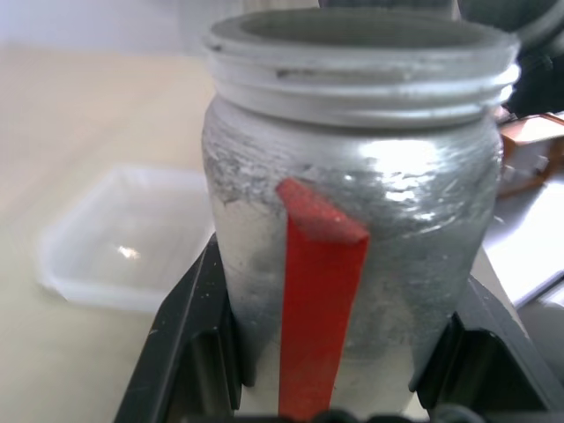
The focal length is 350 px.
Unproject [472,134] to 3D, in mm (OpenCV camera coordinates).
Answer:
(30, -12, 54)

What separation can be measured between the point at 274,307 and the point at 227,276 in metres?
0.011

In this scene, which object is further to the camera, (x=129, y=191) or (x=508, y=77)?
(x=129, y=191)

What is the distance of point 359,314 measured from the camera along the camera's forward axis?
0.179 feet

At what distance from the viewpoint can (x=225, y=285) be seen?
0.219ft

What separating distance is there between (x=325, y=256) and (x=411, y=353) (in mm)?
25

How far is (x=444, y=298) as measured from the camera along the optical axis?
5.6 centimetres

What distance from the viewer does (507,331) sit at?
0.198 feet

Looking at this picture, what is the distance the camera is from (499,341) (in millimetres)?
59

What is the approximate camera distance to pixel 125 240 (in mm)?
277

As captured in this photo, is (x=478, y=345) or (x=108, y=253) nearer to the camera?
(x=478, y=345)

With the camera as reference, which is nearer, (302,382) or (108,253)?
(302,382)

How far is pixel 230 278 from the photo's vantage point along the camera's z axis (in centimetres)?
6.0

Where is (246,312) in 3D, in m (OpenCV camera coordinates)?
(-0.006, 0.017, 0.060)

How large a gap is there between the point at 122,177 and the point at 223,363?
310 millimetres

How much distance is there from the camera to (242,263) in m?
0.056

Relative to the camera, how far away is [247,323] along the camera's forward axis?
62 mm

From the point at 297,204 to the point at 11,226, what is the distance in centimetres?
31.4

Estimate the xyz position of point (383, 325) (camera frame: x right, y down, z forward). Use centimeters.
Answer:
(1.6, 1.8, 5.5)
